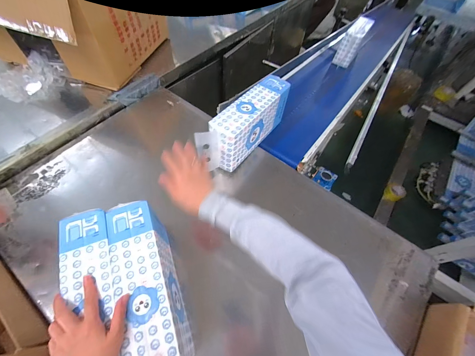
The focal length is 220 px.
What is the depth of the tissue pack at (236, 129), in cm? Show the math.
Edge pixels: (203, 157), (290, 83)
Physical size ≈ 36.3 cm
Apparent size = √((290 - 203)² + (157 - 83)²) = 114 px
Depth = focal length × physical size / apparent size = 220 × 36.3 / 114 = 70.1 cm
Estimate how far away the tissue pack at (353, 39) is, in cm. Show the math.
Edge pixels: (370, 18), (334, 64)
Physical size ≈ 31.4 cm
Apparent size = √((370 - 334)² + (64 - 18)²) = 58 px
Depth = focal length × physical size / apparent size = 220 × 31.4 / 58 = 119.1 cm
